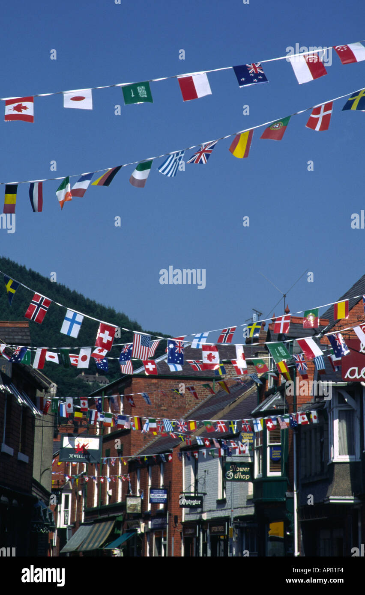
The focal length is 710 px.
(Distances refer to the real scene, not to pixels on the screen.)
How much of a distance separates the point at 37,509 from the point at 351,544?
33.2 feet

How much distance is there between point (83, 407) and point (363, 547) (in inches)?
388

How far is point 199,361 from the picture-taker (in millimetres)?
18859

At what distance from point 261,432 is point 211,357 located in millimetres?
13039

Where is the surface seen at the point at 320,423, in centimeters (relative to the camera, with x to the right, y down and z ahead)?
(486, 447, 2523)

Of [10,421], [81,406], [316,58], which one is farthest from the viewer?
[81,406]

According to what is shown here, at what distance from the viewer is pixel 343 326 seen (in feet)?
85.0

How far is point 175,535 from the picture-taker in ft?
120

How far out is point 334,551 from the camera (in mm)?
23812

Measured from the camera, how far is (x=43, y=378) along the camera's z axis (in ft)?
85.1

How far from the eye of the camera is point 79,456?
29.4 m

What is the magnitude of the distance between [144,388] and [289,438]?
1939 centimetres

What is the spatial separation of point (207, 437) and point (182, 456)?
457 cm

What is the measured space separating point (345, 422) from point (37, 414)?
32.3ft

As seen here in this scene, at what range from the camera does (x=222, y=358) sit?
4584 cm

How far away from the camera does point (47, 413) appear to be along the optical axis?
23.3 m

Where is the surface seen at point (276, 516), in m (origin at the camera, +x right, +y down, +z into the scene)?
(3.60, 8.38, 27.34)

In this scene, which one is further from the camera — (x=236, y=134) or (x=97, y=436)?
(x=97, y=436)

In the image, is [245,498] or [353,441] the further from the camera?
[245,498]

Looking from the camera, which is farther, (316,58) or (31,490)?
(31,490)

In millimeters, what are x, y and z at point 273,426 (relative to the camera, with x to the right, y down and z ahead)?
(3382, 4821, 26672)

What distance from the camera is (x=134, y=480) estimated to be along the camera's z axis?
142 ft

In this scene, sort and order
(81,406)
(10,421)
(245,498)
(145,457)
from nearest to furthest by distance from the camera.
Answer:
(10,421)
(81,406)
(245,498)
(145,457)
